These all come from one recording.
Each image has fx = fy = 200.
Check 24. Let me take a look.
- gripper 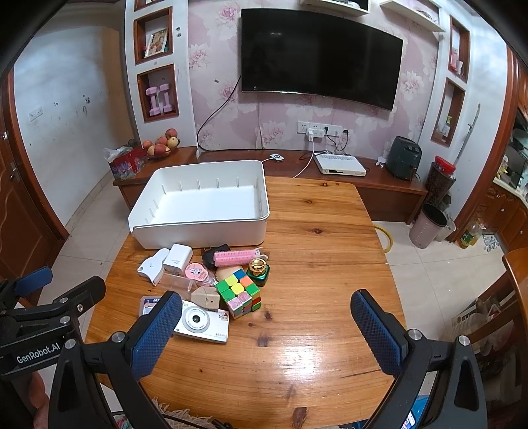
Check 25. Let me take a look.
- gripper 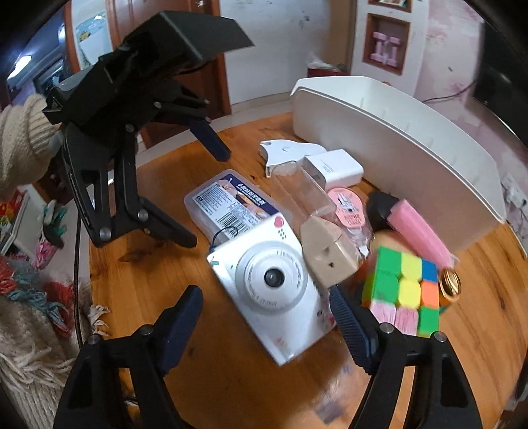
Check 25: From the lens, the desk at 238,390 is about 4.5 inches away.
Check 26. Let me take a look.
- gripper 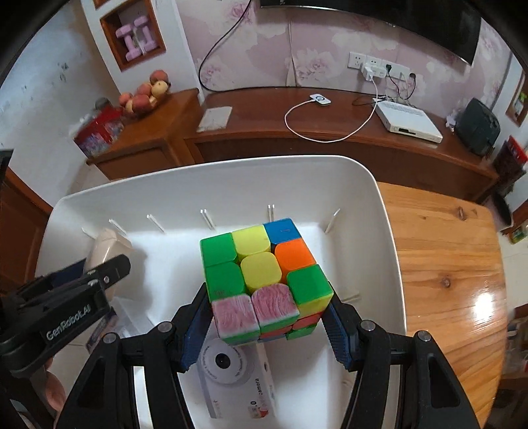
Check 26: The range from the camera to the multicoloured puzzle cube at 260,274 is 3.8 inches.
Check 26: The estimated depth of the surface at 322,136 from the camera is 26.4 inches.
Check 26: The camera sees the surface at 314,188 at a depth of 5.7 inches.
